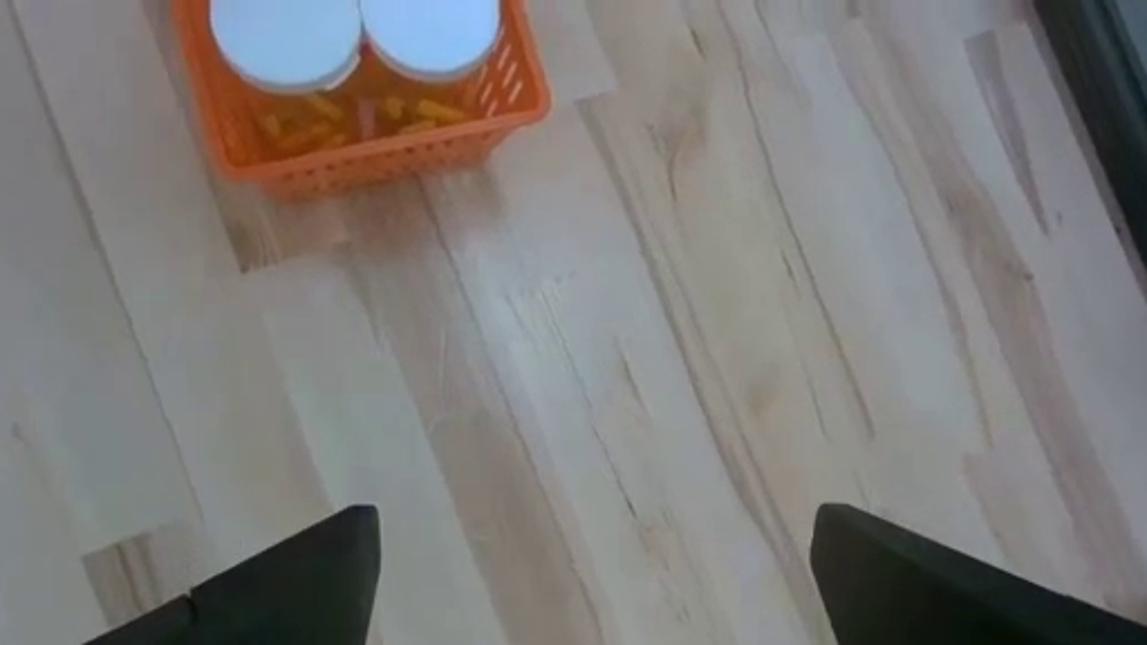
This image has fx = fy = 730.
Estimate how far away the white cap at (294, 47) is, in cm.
21.7
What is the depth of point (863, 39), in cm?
34.1
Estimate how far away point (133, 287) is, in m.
0.273
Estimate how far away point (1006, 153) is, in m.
0.349
